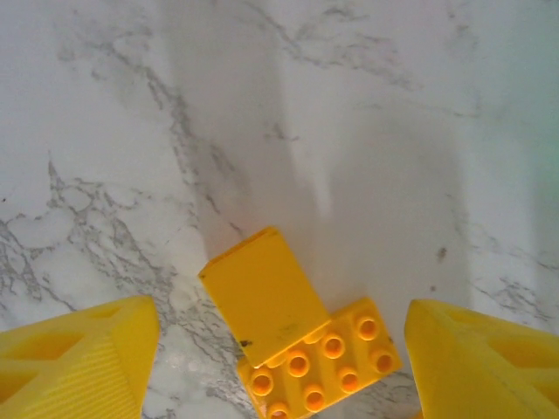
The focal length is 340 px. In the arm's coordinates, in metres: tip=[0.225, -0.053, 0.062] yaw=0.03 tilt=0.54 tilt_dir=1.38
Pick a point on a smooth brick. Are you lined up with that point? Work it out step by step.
Smooth brick: at (263, 292)
Spot straight below the gripper: (273, 295)
Gap right in the picture ~ -0.004 m
Gap up in the picture ~ 0.001 m
Picture right, in the arm's axes = (cos(yaw), sin(yaw)) = (cos(0.03), sin(0.03)) = (1.000, 0.030)
Picture up, in the arm's axes = (-sin(yaw), cos(yaw)) = (-0.030, 1.000)
Move = gap right * picture right + gap up * picture up = -0.004 * (1.000, 0.030) + 0.001 * (-0.030, 1.000) = (-0.004, 0.001) m
Goal = tip + move = (0.225, -0.053) + (-0.004, 0.001) = (0.221, -0.052) m
Distance to move = sqrt((-0.004)**2 + 0.001**2) = 0.004 m
Lined up (within 0.02 m)? 0.004 < 0.02, so yes
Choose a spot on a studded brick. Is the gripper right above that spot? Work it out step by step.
Studded brick: at (325, 371)
Spot straight below the gripper: (273, 295)
Gap right in the picture ~ 0.024 m
Gap up in the picture ~ -0.037 m
Picture right, in the arm's axes = (cos(yaw), sin(yaw)) = (cos(0.03), sin(0.03)) = (1.000, 0.030)
Picture up, in the arm's axes = (-sin(yaw), cos(yaw)) = (-0.030, 1.000)
Move = gap right * picture right + gap up * picture up = 0.024 * (1.000, 0.030) + (-0.037) * (-0.030, 1.000) = (0.025, -0.036) m
Goal = tip + move = (0.225, -0.053) + (0.025, -0.036) = (0.250, -0.089) m
Distance to move = sqrt(0.025**2 + (-0.036)**2) = 0.044 m
Lined up (within 0.02 m)? 0.044 >= 0.02, so no
